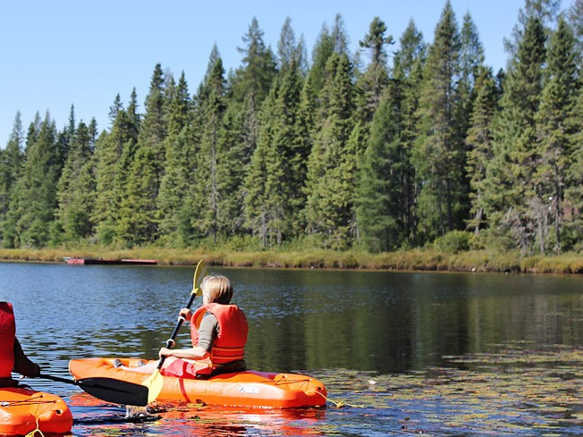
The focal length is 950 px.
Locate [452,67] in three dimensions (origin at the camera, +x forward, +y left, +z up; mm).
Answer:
(80604, -13530, 12689)

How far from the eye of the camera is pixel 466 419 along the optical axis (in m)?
12.5

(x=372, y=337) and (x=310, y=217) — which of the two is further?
(x=310, y=217)

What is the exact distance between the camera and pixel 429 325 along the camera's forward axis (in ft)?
90.5

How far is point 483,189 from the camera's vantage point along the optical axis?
7401cm

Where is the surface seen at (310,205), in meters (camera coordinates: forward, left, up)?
(79.10, -1.58, 1.04)

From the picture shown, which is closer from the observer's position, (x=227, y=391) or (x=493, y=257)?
(x=227, y=391)

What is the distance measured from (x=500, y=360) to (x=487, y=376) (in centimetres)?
267

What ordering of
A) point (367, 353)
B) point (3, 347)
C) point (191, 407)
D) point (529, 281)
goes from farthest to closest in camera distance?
point (529, 281) → point (367, 353) → point (191, 407) → point (3, 347)

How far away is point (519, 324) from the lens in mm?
27729

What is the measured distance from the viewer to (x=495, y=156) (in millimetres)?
73669

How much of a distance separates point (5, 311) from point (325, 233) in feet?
224

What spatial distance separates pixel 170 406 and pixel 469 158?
6591 cm

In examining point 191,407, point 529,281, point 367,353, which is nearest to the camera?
point 191,407

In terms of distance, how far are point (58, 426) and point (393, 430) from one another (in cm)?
402

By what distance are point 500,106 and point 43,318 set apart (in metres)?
55.0

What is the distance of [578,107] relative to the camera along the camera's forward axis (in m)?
67.1

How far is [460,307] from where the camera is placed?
113 ft

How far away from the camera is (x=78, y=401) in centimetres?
1397

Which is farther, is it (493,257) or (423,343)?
(493,257)

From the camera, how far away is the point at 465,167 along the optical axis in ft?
259

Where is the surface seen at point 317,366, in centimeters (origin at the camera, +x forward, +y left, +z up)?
(1848, -51, -287)

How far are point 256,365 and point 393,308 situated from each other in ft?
52.9
